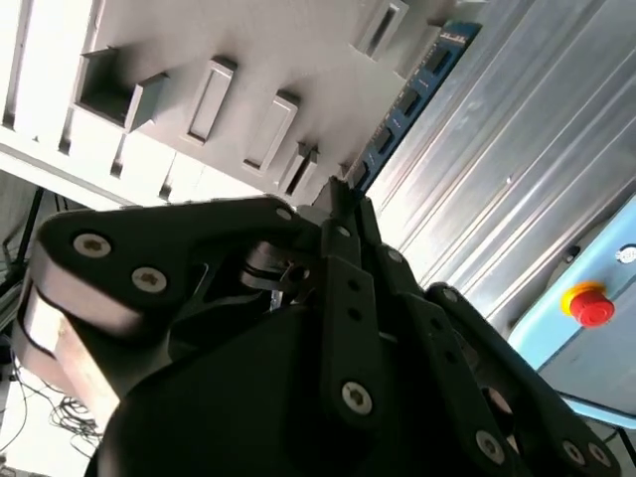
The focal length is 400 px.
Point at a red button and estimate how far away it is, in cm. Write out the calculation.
Pixel: (592, 310)
Edge pixels: (578, 295), (605, 322)
Size in pixels = sqrt((605 - 578)**2 + (322 - 295)**2) = 38 px
True size ~ 3.0 cm
Distance from the camera = focal length * true size / size in pixels = 400 * 3.0 / 38 = 31.6 cm
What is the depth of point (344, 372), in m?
0.071
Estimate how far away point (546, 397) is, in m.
0.097
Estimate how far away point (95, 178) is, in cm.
31.1
